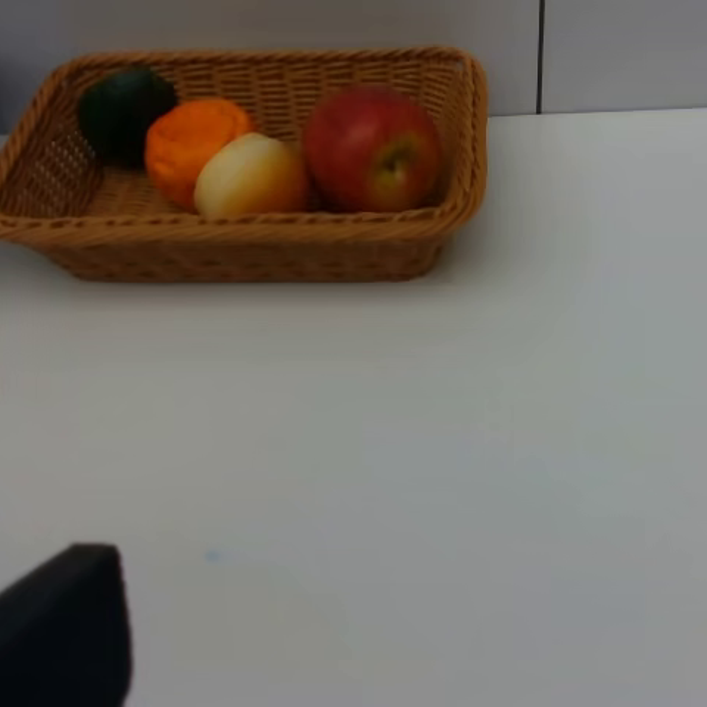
[INFO] sideways move to the red apple seen at (373, 150) (centimetres; use signs: + is right): -5
[INFO] end effector tip to the tan basket seen at (97, 220) distance (centimetres): 45
[INFO] the red apple seen at (373, 150) forward offset from the gripper tips along the gripper's axis (centimetres): 43
